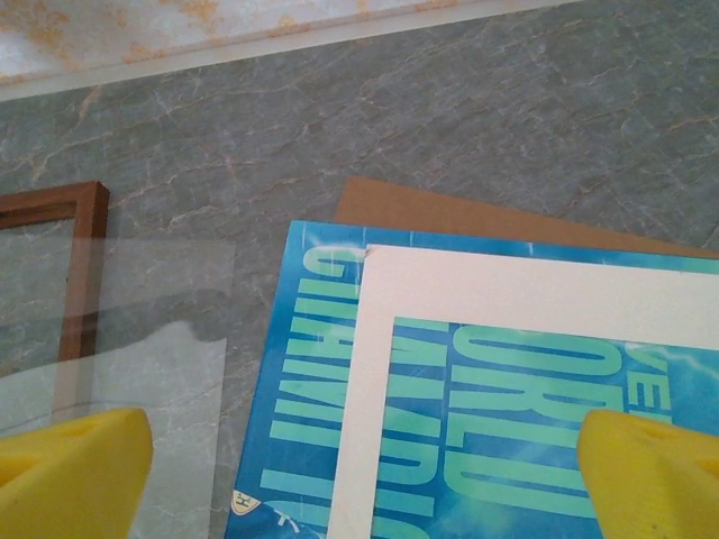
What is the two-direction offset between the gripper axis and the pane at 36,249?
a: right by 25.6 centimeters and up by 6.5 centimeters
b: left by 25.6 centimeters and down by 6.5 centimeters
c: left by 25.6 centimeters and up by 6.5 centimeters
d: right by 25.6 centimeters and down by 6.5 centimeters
b
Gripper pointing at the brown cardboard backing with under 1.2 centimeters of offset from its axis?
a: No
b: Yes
a
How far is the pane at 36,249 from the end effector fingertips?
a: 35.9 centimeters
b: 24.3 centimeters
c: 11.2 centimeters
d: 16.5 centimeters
a
